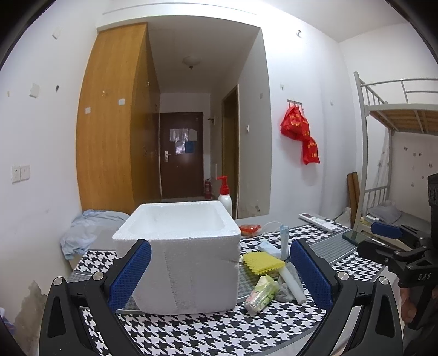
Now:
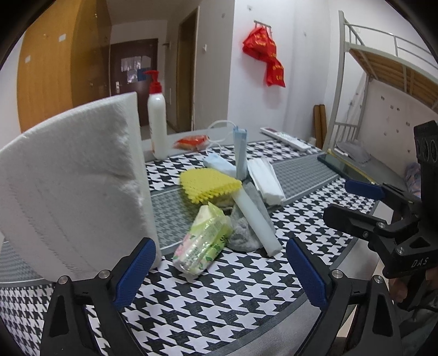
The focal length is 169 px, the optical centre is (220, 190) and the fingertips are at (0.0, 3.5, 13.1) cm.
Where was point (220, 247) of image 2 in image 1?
[270, 298]
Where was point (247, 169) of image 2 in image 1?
[288, 252]
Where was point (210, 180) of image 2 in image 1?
[265, 261]
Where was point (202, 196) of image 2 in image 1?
[261, 271]
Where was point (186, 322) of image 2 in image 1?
[249, 336]
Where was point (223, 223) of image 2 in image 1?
[274, 285]
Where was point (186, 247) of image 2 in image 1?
[253, 297]
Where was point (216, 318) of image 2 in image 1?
[266, 334]
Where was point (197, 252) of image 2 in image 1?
[259, 299]
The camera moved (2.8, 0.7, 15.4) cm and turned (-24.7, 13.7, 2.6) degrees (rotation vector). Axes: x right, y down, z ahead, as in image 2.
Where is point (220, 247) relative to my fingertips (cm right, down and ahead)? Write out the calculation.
Same point in image 1: (270, 298)
Lens distortion: too large to triangulate
Depth ≈ 17.1 cm
Right of the camera ≈ 0.0 cm
Down from the camera ≈ 6.1 cm
Offset = (right, down, depth) - fingertips = (0.0, 6.1, 17.1) - (0.0, 3.5, 13.1) = (0.0, 2.6, 4.0) cm
Would closing now pinch that exact spot? no
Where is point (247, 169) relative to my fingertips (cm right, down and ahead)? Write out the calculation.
Same point in image 1: (288, 252)
Lens distortion: too large to triangulate
Depth ≈ 29.7 cm
Right of the camera ≈ 4.9 cm
Down from the camera ≈ -3.7 cm
Offset = (right, down, depth) - fingertips = (4.9, -3.7, 29.7) - (0.0, 3.5, 13.1) = (4.9, -7.2, 16.6) cm
Would closing now pinch that exact spot? no
